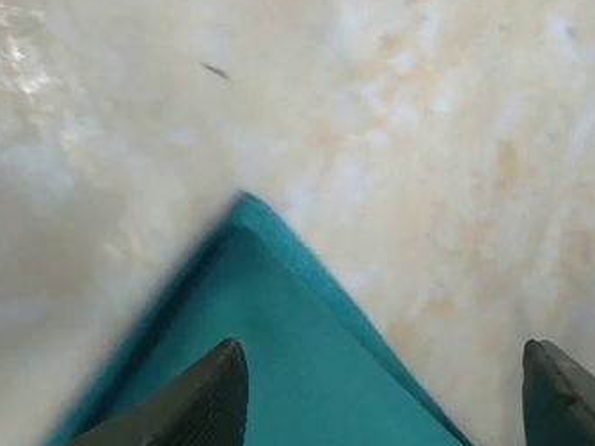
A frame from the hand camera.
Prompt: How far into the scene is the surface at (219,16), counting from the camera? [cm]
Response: It's about 17.1 cm away.

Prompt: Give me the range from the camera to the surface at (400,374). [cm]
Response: Estimated at 24.3 cm.

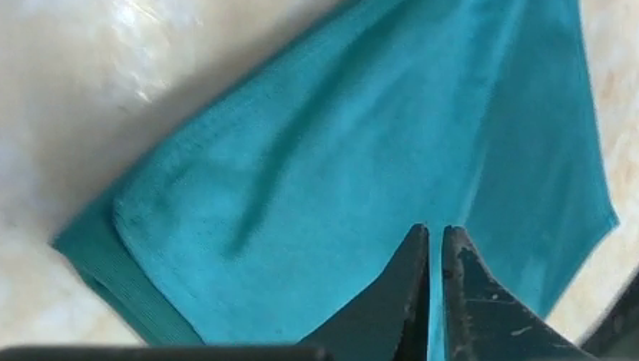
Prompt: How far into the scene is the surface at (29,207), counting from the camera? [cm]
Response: It's about 16.5 cm away.

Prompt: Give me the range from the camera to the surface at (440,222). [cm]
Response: Estimated at 26.7 cm.

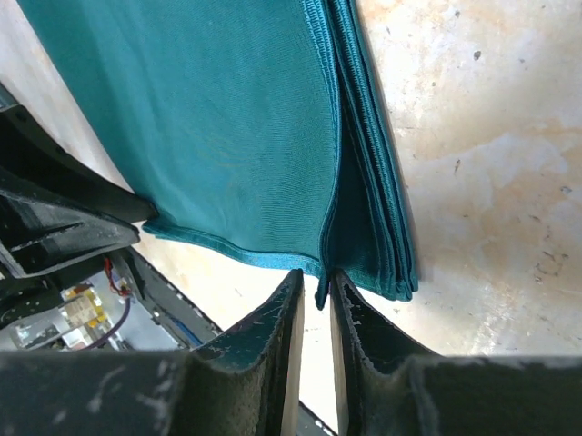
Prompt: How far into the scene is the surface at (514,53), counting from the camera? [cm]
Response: It's about 8.2 cm away.

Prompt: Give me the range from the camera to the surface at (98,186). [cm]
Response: Estimated at 30.3 cm.

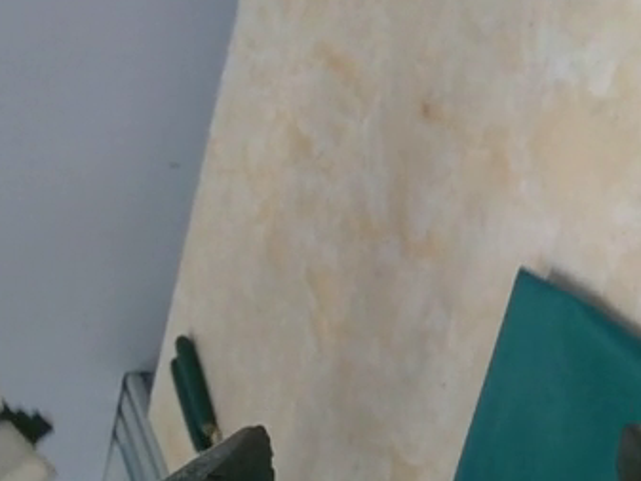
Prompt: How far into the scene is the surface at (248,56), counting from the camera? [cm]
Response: It's about 55.7 cm away.

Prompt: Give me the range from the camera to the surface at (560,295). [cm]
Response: Estimated at 28.3 cm.

